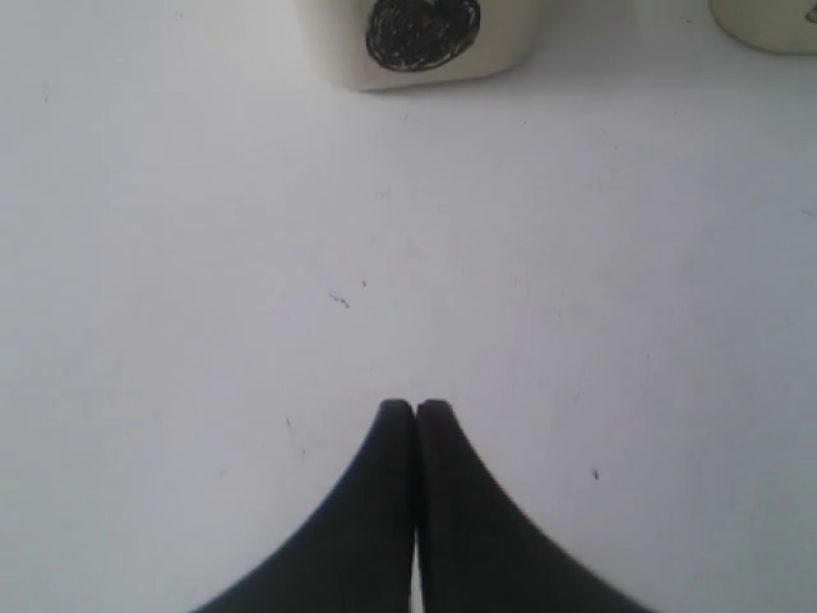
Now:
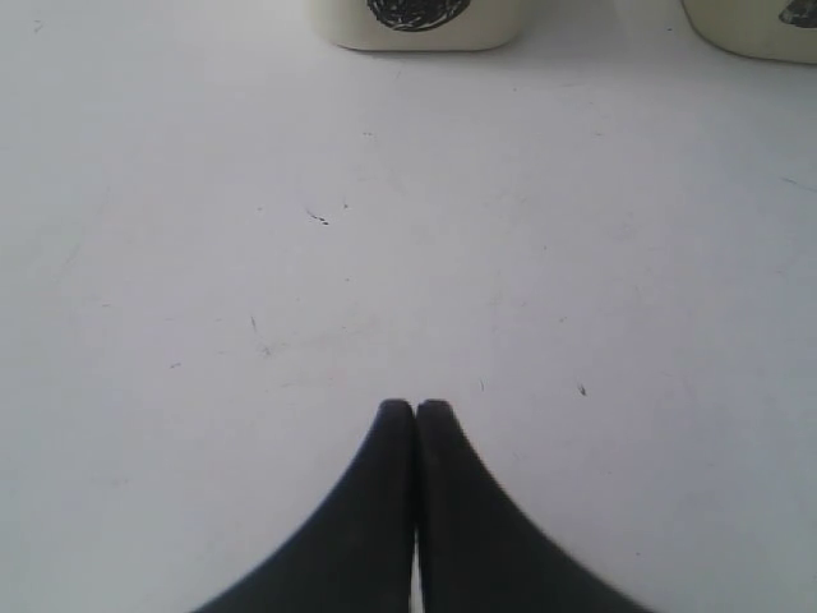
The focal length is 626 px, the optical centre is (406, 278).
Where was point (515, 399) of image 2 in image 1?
[530, 501]
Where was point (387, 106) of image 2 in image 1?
[397, 159]
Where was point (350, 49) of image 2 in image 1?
[355, 90]
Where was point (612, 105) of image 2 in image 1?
[627, 132]
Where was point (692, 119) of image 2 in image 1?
[711, 142]
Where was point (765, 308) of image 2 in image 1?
[775, 377]
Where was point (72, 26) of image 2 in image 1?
[81, 89]
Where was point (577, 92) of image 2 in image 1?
[591, 119]
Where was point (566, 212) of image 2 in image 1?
[578, 276]
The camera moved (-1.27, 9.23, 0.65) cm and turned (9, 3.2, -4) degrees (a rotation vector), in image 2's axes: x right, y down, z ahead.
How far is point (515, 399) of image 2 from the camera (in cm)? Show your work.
Match in image 1: (530, 501)
Lens distortion: small
With the camera's turn undone = (530, 501) rotated by (-9, -3.2, 4) degrees = (481, 624)
Disparity in y = 624 - 399 = 225 px
Pixels from centre = 624 - 278 = 346 px
Depth = (focal length · move down - pixels from centre · move ahead) / disparity = (626 · 9.23 - 346 · 0.65) / 225 = (5777.98 - 224.9) / 225 = 5553.08 / 225 = 24.7 cm
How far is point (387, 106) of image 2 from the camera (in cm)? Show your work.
Match in image 1: (397, 159)
Lens distortion: small
With the camera's turn undone = (397, 159) rotated by (-9, -3.2, 4) degrees = (367, 257)
Disparity in y = 257 - 106 = 151 px
Pixels from centre = 257 - 278 = -21 px
Depth = (focal length · move down - pixels from centre · move ahead) / disparity = (626 · 9.23 - (-21) · 0.65) / 151 = (5777.98 - (-13.65)) / 151 = 5791.63 / 151 = 38.4 cm
